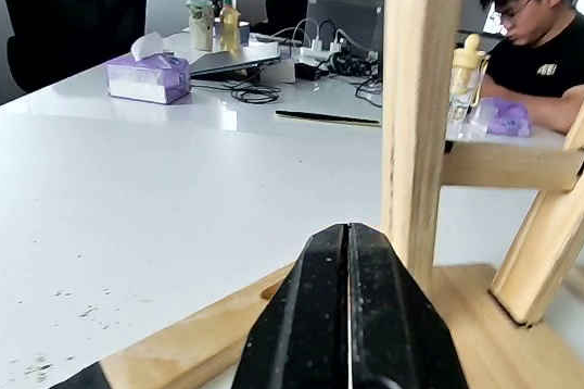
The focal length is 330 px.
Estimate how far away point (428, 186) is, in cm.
15.9
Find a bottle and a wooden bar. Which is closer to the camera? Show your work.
Bottle: at (227, 16), depth ≈ 103.7 cm
Wooden bar: at (499, 165), depth ≈ 18.2 cm
Depths: 18.2 < 103.7
Closer: wooden bar
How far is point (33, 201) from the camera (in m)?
0.286
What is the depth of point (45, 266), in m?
0.229
